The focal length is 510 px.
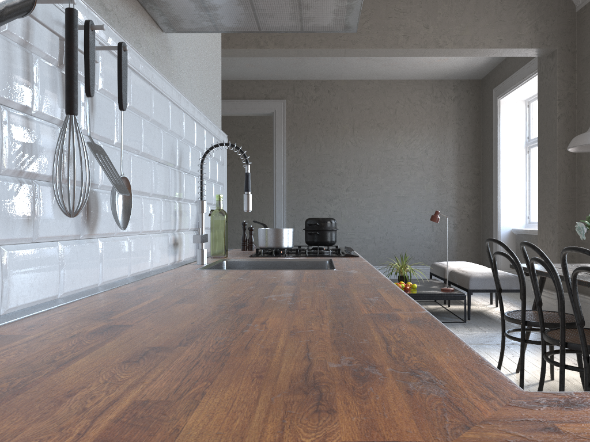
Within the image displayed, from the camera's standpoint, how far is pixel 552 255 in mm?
5288

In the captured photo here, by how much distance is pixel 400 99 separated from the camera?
823 centimetres

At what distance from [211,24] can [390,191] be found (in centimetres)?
663

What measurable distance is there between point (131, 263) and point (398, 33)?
14.7ft

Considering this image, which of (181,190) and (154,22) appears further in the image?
(181,190)

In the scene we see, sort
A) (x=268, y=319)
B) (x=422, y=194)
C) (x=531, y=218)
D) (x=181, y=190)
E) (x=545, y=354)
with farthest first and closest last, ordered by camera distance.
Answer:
(x=422, y=194), (x=531, y=218), (x=545, y=354), (x=181, y=190), (x=268, y=319)

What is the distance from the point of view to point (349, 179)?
824cm

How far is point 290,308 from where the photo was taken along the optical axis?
0.94m

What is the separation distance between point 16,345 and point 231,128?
33.6ft

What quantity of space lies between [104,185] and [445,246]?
7453mm

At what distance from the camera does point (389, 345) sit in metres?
0.66

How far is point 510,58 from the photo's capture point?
6.99 meters

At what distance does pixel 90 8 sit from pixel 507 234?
7023mm

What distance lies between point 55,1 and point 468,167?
7879 mm

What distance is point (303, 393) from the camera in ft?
1.57

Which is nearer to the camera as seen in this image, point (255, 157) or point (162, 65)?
point (162, 65)

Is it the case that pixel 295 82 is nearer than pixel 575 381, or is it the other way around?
pixel 575 381

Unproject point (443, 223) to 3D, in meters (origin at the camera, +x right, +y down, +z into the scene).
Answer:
(2.05, 0.03, 8.23)

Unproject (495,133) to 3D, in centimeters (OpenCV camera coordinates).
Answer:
(262, -129, 747)

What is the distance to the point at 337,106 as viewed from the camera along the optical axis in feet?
27.0

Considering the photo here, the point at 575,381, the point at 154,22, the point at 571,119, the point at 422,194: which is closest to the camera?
the point at 154,22

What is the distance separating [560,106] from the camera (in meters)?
5.19

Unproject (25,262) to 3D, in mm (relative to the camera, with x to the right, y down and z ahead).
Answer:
(-527, 74, 920)
